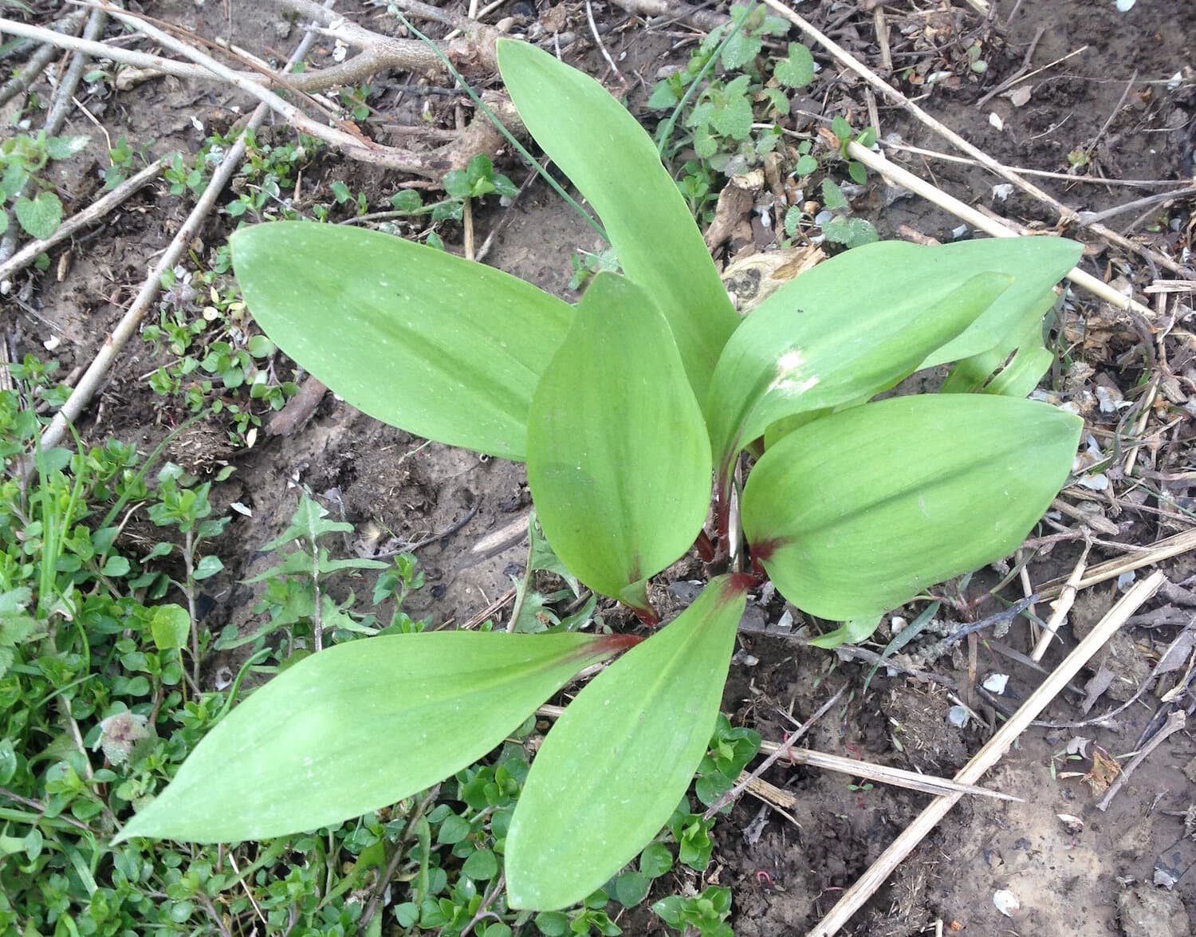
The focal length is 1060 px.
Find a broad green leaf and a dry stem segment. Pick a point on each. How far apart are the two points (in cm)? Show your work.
Broad green leaf: at (361, 729), depth ≈ 29.2 cm
Dry stem segment: at (851, 769), depth ≈ 36.5 cm
Offset in the image plane ≈ 15.6 cm
Depth offset = 36.5 − 29.2 = 7.3 cm
Distance = √(offset in the image plane² + depth offset²) = √(15.6² + 7.3²) = 17.2 cm
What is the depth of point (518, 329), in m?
0.327
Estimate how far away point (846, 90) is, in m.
0.479
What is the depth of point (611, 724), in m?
0.301
